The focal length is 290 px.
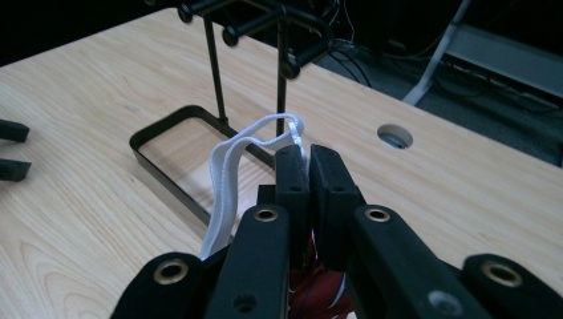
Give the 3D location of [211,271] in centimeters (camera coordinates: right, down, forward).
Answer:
(-1.5, 2.5, 6.3)

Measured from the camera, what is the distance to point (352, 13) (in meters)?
1.84

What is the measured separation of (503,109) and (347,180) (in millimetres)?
1992

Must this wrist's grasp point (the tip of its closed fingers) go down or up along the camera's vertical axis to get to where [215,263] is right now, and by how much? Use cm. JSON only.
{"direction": "down", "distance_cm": 1.7}

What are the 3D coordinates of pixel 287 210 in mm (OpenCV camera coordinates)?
(2, 14, 79)

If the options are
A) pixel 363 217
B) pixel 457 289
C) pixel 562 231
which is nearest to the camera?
pixel 457 289

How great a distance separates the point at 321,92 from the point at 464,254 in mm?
290

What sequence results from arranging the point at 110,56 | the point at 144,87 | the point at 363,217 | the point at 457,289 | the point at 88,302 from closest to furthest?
the point at 457,289 → the point at 363,217 → the point at 88,302 → the point at 144,87 → the point at 110,56

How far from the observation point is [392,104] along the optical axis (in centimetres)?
45.2

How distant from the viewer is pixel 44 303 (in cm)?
23.6

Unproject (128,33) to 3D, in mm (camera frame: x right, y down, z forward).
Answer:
(-288, -236, 540)

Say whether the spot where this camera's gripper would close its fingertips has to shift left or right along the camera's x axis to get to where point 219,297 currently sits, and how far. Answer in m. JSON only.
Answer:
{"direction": "left", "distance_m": 0.019}

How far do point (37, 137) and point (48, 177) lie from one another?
0.07 metres

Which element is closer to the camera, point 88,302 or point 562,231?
point 88,302

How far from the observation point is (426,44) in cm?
178.1

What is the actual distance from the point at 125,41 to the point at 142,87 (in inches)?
6.07

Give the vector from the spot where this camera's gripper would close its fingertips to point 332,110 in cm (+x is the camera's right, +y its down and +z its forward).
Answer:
(6.8, -7.8, 31.6)

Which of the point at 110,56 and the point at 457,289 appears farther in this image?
the point at 110,56

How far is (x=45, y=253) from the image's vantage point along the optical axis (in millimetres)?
263

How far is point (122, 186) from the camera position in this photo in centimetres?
31.6

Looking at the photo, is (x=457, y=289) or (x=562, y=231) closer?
(x=457, y=289)

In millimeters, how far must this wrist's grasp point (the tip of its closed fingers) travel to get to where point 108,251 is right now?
243

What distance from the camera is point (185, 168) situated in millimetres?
329

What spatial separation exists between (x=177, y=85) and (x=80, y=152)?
0.17 metres

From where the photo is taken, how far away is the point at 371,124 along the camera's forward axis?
415 millimetres

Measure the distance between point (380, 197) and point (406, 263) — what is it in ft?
0.95

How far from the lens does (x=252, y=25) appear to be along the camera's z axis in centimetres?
17.9
